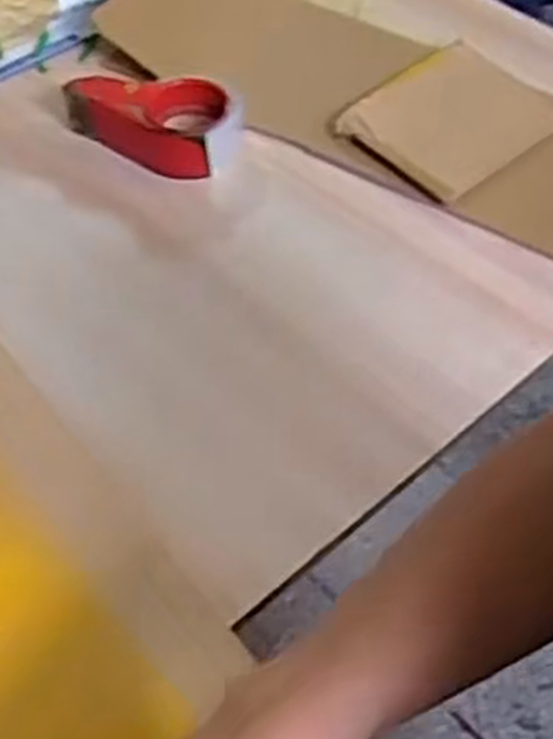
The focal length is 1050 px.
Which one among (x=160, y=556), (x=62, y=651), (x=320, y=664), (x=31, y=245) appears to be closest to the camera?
(x=320, y=664)

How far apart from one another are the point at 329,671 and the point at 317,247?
0.586 metres

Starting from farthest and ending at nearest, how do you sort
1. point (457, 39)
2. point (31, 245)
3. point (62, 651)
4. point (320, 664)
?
point (457, 39) → point (31, 245) → point (62, 651) → point (320, 664)

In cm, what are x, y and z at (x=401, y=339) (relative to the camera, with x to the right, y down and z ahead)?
(10.4, -2.4, 87.3)

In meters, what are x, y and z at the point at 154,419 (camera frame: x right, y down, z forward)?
(-0.094, 0.038, 0.802)

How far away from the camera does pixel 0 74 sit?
3.718 ft

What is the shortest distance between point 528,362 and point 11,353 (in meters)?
0.404

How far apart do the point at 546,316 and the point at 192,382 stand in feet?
0.968

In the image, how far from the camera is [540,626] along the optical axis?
1.466ft

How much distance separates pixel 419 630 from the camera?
418mm

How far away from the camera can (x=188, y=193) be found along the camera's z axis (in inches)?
39.15

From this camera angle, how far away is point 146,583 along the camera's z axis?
25.19 inches

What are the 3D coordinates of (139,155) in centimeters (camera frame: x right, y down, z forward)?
(-13.2, -20.6, 101.0)

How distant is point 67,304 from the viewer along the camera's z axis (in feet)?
2.905

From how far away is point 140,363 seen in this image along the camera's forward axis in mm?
849

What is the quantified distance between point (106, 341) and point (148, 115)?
267 millimetres

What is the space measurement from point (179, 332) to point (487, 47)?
0.449m

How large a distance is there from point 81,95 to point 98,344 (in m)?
0.307

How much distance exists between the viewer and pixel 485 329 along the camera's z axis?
86.6 centimetres

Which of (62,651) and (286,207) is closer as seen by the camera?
(62,651)

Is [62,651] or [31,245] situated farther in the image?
[31,245]

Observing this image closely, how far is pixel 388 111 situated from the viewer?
1010mm

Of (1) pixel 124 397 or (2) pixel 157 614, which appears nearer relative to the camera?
(2) pixel 157 614
